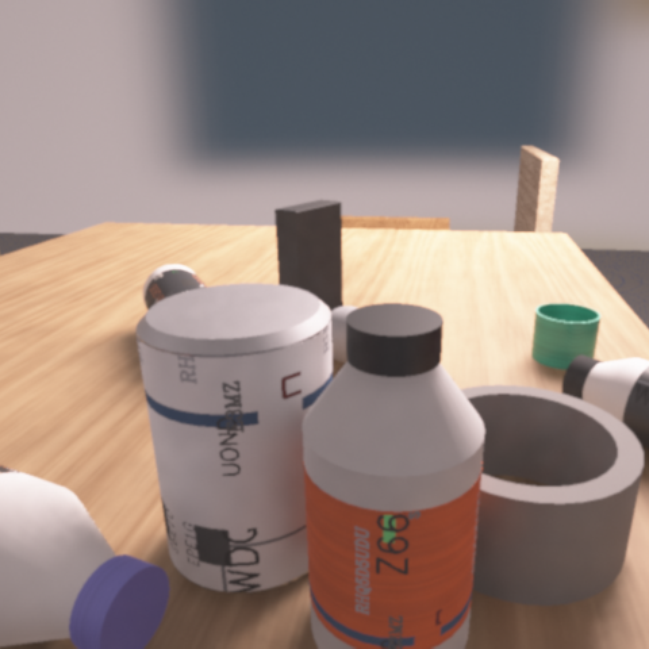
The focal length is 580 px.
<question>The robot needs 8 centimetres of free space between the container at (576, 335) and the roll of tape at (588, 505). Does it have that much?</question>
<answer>Yes</answer>
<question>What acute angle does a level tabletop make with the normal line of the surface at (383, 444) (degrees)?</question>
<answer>35 degrees</answer>
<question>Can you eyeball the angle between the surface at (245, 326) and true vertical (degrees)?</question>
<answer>90 degrees</answer>
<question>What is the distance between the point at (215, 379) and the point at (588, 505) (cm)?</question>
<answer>14 centimetres</answer>
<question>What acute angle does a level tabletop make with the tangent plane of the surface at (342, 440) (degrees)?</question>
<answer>55 degrees</answer>
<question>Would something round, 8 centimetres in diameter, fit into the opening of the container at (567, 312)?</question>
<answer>No</answer>
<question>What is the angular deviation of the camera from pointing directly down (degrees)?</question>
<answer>70 degrees</answer>
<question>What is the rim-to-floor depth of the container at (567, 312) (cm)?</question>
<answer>3 centimetres</answer>
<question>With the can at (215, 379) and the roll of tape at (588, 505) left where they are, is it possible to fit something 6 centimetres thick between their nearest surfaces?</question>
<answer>No</answer>
